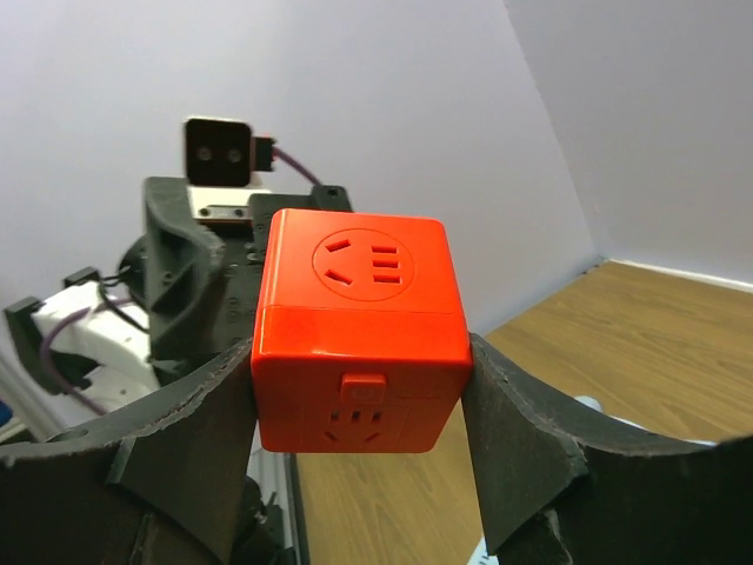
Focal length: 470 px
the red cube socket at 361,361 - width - 2.2 in
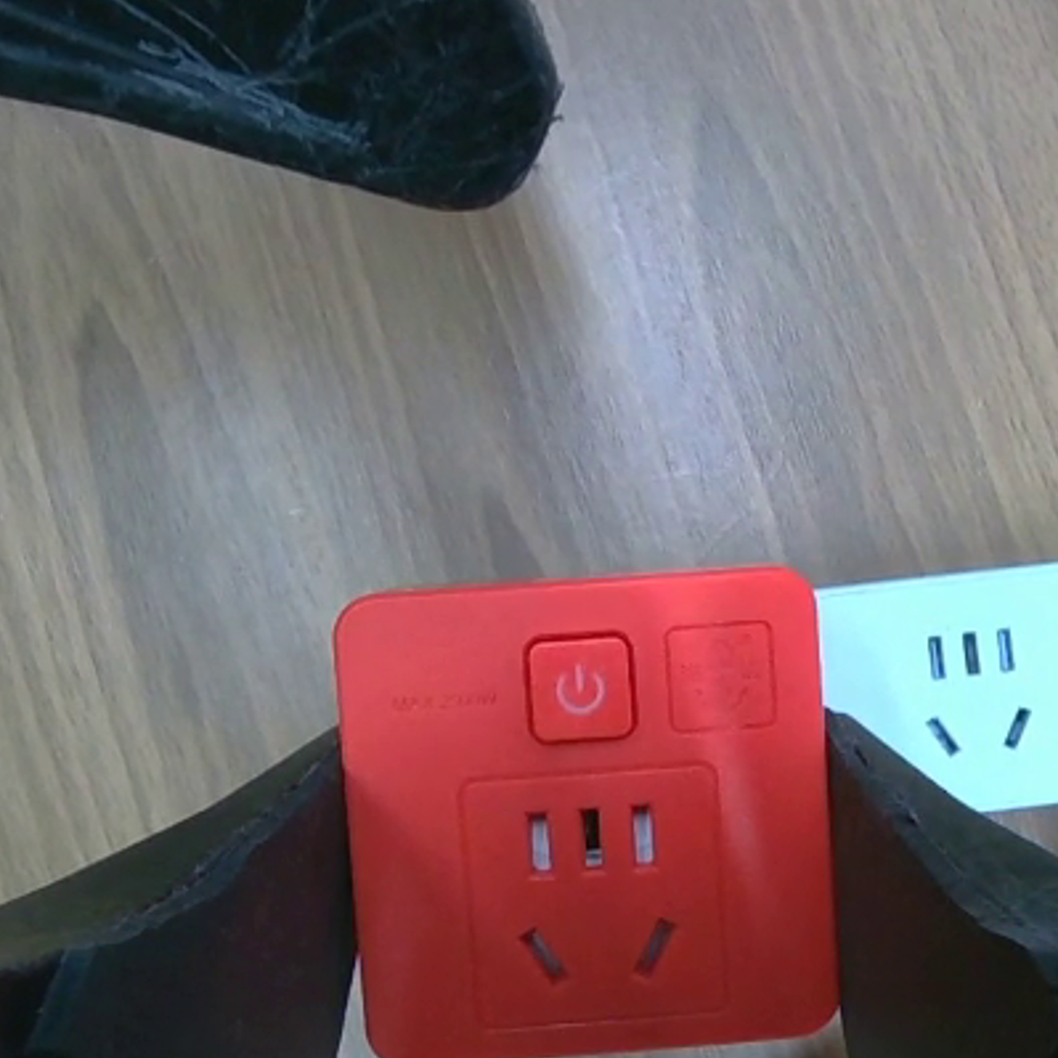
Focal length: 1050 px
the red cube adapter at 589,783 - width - 2.3 in
